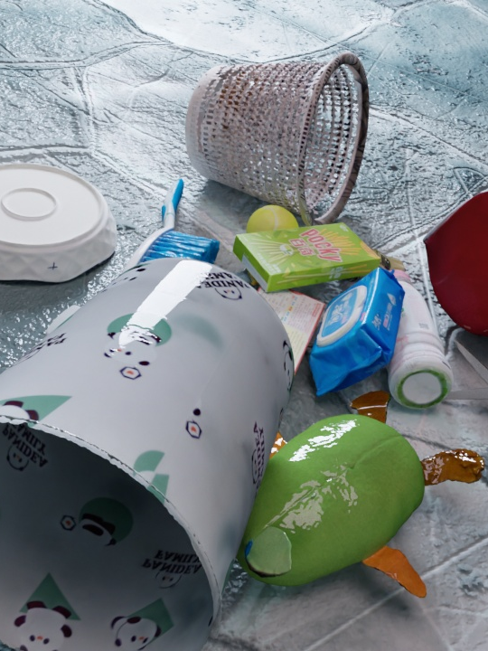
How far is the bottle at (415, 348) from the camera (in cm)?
93.6
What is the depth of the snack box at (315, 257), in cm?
97.3
